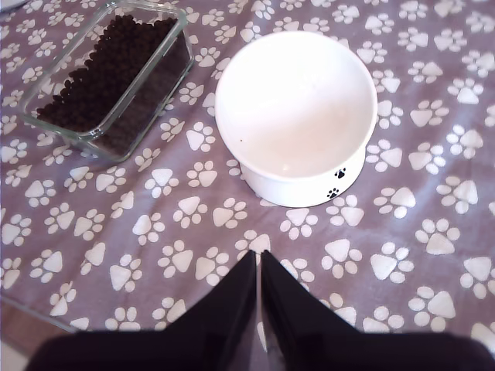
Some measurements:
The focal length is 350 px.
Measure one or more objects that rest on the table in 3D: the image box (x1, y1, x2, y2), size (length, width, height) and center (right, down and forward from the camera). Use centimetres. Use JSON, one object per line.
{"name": "white pet bowl", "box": [215, 32, 377, 207], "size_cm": [12.5, 12.2, 8.6], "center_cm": [4.4, -5.4, 30.8]}

